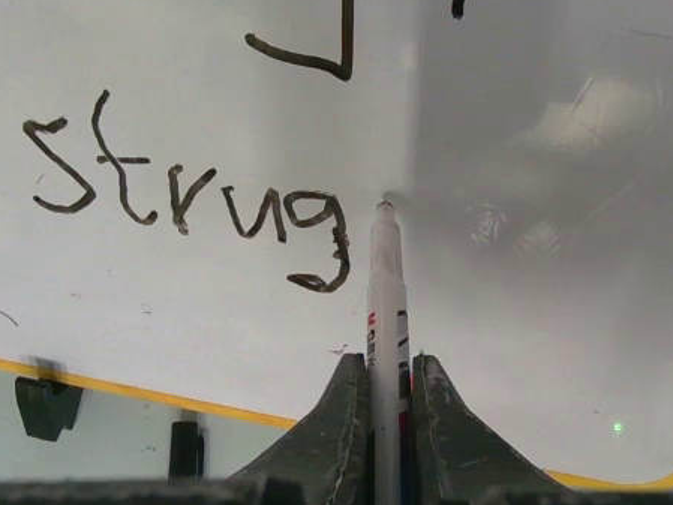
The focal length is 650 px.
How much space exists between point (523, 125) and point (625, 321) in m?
0.07

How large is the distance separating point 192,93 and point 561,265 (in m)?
0.12

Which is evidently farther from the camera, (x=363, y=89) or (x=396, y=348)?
(x=363, y=89)

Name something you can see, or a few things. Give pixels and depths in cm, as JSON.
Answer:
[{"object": "white-barrelled marker", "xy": [387, 279], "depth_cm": 15.3}]

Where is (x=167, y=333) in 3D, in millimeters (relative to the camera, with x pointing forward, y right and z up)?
(242, -62, -30)

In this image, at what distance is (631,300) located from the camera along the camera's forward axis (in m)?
0.19

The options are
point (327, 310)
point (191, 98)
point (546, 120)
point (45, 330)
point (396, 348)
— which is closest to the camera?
point (396, 348)

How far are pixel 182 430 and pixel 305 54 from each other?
178 mm

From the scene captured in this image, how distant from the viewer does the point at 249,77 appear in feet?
0.58

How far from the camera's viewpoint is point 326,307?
0.22 m

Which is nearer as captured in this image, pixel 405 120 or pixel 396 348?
pixel 396 348

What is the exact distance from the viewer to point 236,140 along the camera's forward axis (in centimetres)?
18.7

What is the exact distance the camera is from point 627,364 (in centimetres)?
20.0

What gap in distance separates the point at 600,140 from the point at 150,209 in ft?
0.44

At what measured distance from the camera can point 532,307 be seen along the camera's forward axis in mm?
196

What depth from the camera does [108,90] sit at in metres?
0.19

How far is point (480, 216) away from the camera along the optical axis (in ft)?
0.60

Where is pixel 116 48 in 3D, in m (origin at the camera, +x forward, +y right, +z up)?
(0.180, -0.058, 0.054)
